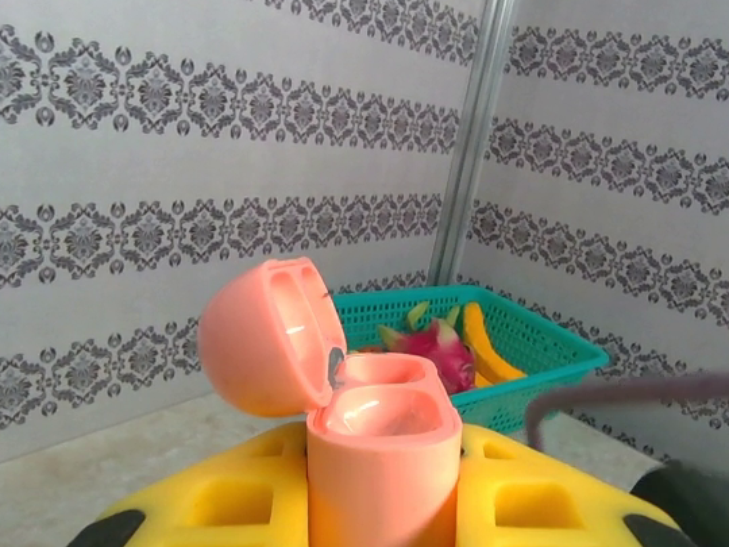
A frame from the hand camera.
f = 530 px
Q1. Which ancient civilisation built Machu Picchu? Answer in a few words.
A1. The Inca civilisation

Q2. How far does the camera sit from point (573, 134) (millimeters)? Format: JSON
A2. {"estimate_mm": 750}

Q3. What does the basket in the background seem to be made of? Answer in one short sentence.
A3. It seems to be made of plastic.

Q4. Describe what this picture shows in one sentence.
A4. A yellow gripper holds an open pink earbud-style case in front of a teal basket containing a dragon fruit and a long yellow item, with patterned grey walls behind.

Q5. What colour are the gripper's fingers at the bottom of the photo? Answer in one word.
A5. Yellow

